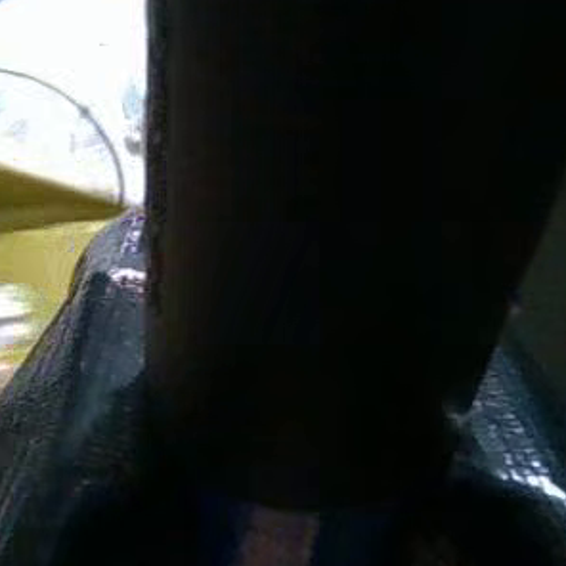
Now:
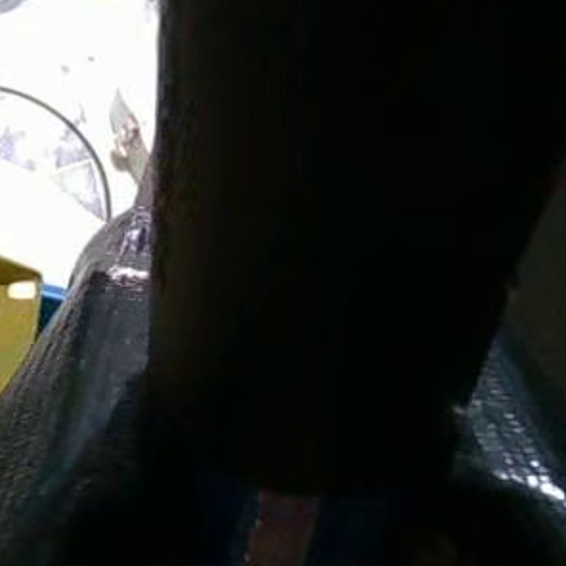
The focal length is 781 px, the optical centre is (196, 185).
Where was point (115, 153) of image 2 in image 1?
[128, 139]
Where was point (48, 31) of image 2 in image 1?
[59, 16]
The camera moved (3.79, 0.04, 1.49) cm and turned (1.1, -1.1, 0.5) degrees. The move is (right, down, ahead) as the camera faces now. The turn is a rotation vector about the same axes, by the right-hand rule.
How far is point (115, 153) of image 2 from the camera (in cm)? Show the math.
Match in image 1: (128, 139)
Lens distortion: small
Corrected for the turn = (128, 139) rotated by (-1.1, 1.1, -0.5) degrees = (143, 155)
Shift in x = 143 − 115 = 28 px
Pixels from centre = 143 − 196 = -53 px
Depth = (focal length × move right − pixels from centre × move ahead) ÷ shift = (781 × 3.79 − (-53) × 1.49) ÷ 28 = (2959.99 − (-78.97)) ÷ 28 = 3038.96 ÷ 28 = 108.5 cm
